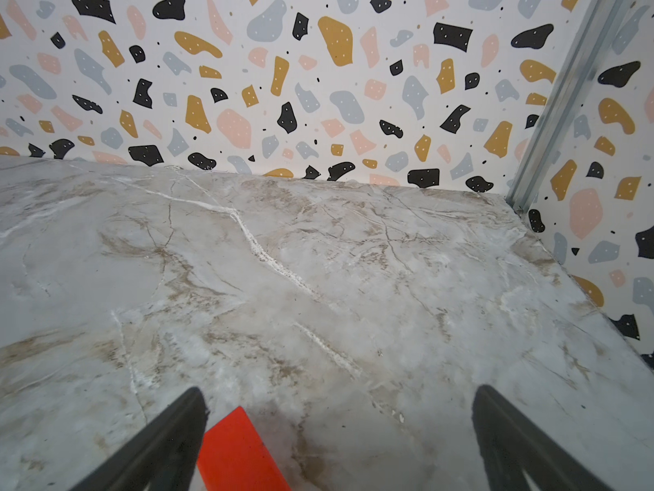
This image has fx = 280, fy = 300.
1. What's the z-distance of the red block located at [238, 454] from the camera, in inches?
5.7
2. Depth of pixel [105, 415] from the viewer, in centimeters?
18.5
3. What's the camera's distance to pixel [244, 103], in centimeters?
44.8
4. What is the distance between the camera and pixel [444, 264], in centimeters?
30.8
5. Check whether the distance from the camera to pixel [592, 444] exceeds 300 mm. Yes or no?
no
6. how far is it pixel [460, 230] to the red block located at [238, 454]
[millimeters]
336
